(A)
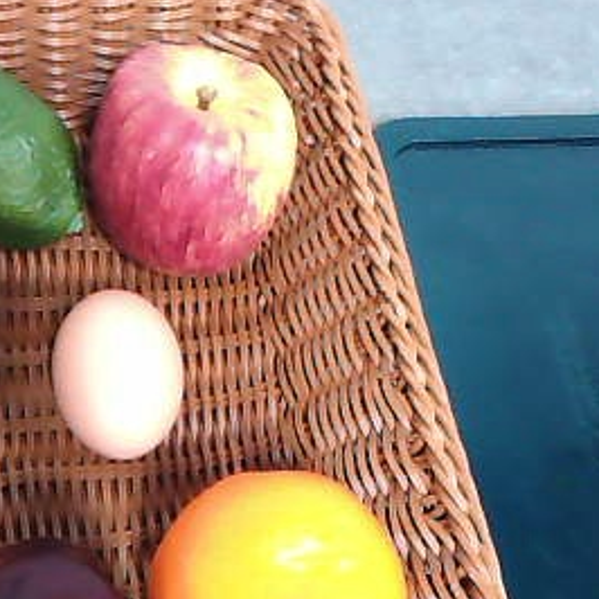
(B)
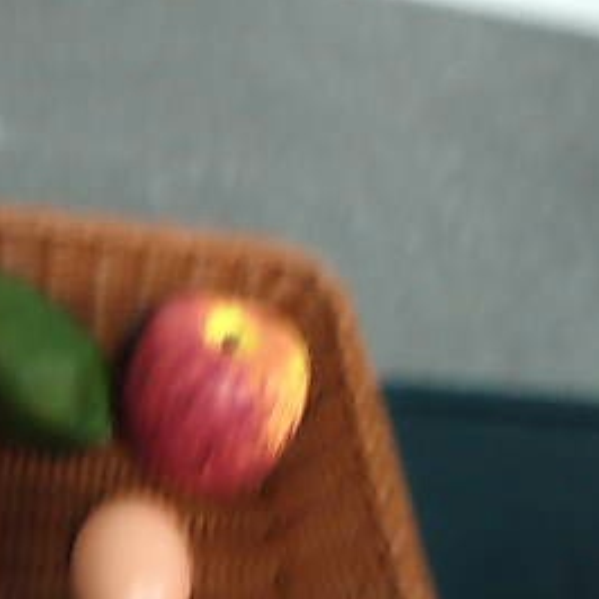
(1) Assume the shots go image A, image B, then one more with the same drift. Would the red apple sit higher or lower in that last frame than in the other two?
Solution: lower
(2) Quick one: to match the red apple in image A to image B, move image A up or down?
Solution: down
